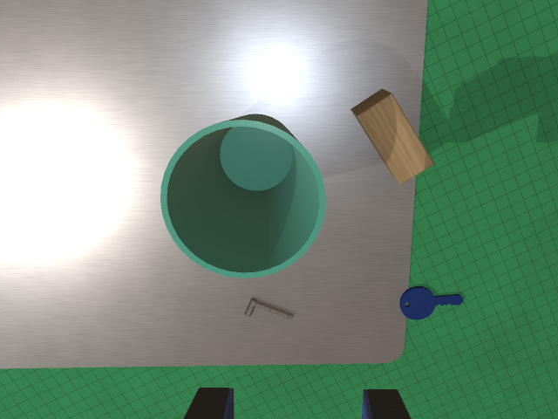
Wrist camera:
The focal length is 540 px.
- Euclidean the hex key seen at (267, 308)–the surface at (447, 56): 21 cm
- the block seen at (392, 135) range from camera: 32 cm
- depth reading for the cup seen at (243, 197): 35 cm
